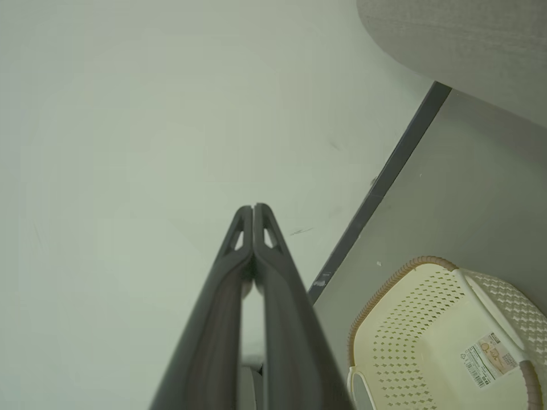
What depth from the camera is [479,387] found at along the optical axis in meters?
0.459

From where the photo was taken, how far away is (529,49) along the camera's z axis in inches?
6.10

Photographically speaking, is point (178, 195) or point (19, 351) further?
point (19, 351)

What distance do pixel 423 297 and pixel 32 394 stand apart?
5.311 feet

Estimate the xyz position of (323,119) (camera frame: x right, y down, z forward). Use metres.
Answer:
(0.099, -0.168, 0.572)

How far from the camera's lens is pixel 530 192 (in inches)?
17.53

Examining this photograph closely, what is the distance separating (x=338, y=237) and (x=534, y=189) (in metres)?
0.429

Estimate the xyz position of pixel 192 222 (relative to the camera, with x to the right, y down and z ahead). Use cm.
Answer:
(-19.7, 4.3, 68.2)

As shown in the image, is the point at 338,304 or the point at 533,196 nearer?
the point at 533,196

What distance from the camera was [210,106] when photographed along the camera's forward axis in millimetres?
511

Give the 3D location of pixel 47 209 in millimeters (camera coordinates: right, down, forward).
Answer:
(-494, 11, 565)

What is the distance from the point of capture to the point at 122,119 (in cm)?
49.0

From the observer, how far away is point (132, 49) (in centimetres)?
42.5

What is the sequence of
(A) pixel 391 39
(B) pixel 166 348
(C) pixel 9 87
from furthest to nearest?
(B) pixel 166 348 > (C) pixel 9 87 > (A) pixel 391 39

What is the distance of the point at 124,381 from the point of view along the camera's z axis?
3.825 feet

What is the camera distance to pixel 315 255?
0.841 meters

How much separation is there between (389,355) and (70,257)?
0.742 meters

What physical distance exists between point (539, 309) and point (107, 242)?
2.663 feet

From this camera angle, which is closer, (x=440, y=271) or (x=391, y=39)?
(x=391, y=39)

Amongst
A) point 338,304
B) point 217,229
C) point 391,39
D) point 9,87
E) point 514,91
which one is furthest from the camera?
point 338,304

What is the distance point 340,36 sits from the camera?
48.1 cm

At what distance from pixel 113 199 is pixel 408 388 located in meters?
0.680

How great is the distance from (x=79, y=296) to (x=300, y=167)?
72.0cm
